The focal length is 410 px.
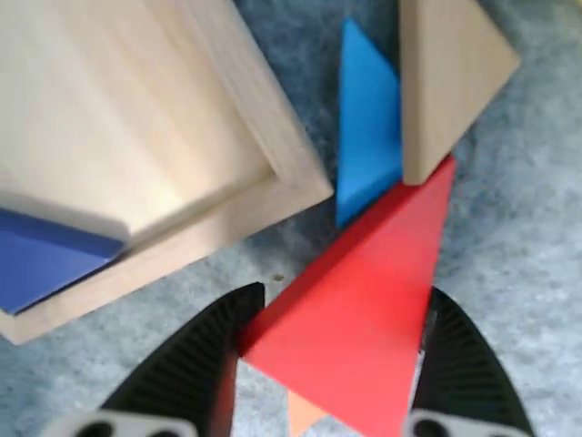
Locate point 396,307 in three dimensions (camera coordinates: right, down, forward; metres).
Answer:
(0.024, 0.023, 0.105)

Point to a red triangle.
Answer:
(364, 309)

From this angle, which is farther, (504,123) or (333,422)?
(333,422)

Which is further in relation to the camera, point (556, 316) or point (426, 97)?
point (556, 316)

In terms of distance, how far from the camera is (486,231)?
0.11 meters

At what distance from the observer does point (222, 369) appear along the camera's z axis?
0.09m

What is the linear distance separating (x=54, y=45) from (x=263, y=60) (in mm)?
51

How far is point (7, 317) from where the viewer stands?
13.1 cm

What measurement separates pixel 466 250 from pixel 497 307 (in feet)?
0.08

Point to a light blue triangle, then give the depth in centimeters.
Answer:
(367,118), 9.3 centimeters

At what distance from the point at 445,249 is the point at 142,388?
8.4 centimetres

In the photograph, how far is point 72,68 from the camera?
3.94 inches

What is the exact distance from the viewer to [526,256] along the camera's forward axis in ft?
0.38

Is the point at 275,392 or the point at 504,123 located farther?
the point at 275,392

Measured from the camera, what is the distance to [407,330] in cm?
11.1

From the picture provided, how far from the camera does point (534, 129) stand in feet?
0.33

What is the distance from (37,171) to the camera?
11.4cm

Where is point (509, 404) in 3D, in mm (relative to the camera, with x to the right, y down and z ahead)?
(39, 35, 77)

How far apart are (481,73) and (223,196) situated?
69 millimetres
